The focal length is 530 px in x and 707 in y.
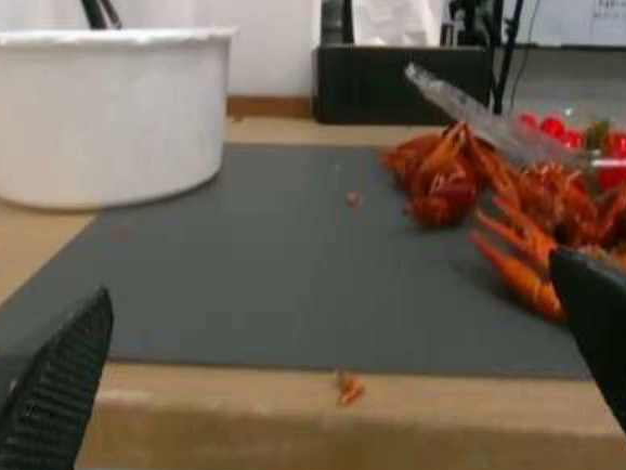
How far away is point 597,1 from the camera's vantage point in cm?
236.8

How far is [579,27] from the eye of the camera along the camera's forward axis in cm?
239.4

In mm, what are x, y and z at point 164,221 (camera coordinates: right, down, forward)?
(-97, -6, 338)

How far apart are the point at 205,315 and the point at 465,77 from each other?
547 millimetres

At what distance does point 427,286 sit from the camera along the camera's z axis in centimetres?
26.2

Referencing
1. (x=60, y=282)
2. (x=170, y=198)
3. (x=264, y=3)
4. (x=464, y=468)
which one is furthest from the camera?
(x=264, y=3)

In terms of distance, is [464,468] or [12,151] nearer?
[464,468]

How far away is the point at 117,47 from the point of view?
0.323 m

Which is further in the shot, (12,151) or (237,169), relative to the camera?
(237,169)

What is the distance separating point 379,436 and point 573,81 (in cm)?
276.4

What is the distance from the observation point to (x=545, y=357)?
20.6cm

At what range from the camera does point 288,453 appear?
0.175 m

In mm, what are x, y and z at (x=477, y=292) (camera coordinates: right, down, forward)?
(79, 21, 258)

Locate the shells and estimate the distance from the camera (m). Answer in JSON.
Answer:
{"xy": [564, 213], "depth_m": 0.286}

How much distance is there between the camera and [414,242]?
0.317 m

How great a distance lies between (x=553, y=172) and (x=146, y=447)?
11.79 inches

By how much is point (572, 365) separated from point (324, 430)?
0.099 meters

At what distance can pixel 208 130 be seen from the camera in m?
0.400
